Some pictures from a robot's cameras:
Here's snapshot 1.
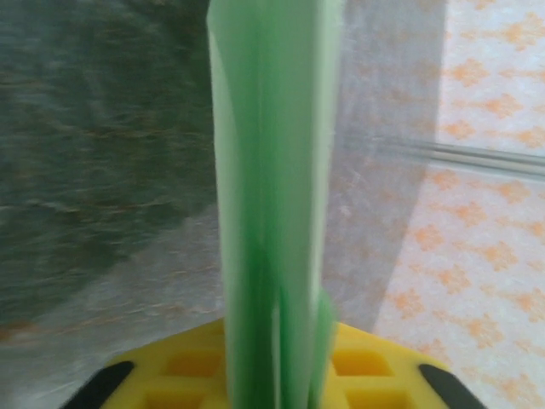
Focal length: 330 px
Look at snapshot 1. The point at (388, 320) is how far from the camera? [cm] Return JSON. {"estimate_cm": 61.0}
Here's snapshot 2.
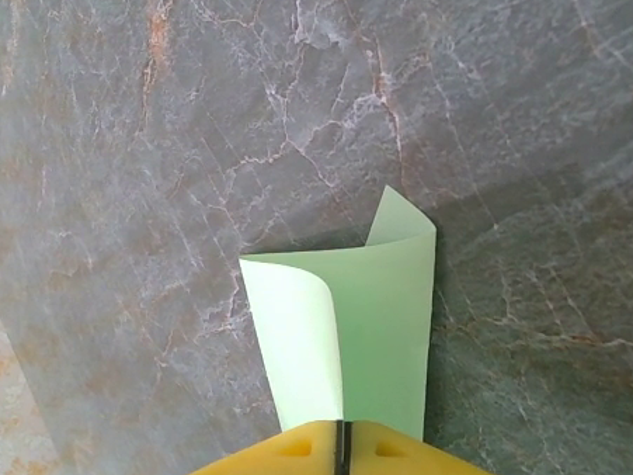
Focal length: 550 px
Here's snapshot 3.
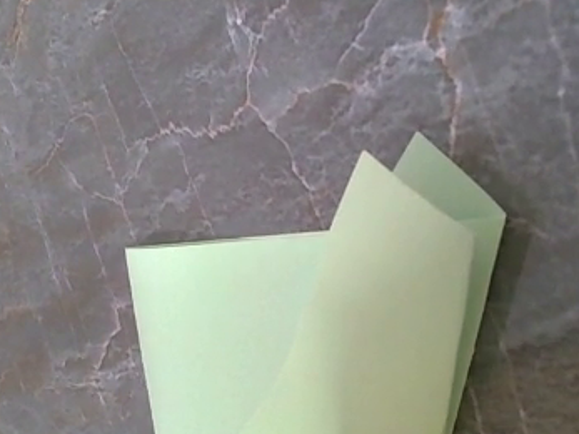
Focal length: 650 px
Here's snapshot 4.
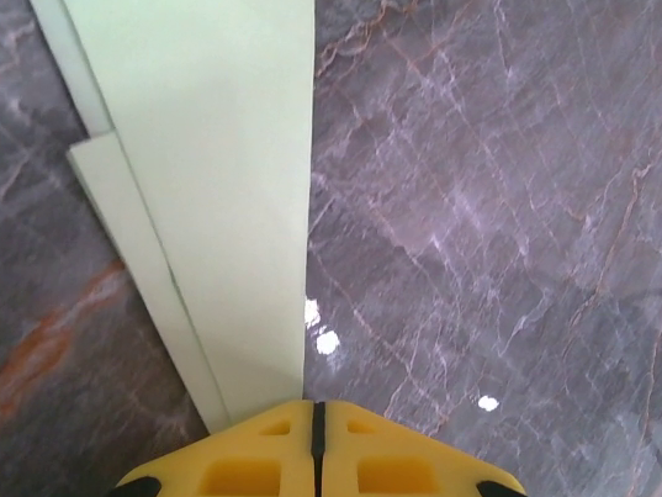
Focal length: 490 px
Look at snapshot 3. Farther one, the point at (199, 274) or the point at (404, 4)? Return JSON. {"estimate": "point at (199, 274)"}
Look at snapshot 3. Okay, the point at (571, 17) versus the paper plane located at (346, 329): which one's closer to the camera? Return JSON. {"estimate": "point at (571, 17)"}
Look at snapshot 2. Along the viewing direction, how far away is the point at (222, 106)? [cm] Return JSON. {"estimate_cm": 14.4}
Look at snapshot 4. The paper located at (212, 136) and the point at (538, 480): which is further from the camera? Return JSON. {"estimate": "point at (538, 480)"}
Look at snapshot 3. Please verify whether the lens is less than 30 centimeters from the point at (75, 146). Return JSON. {"estimate": true}
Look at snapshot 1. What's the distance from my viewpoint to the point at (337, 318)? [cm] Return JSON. {"estimate_cm": 33.2}
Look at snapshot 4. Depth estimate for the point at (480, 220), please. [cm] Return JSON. {"estimate_cm": 12.2}
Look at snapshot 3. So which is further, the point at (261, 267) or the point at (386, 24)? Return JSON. {"estimate": "point at (261, 267)"}
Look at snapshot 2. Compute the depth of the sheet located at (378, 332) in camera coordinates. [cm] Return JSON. {"estimate_cm": 11.3}
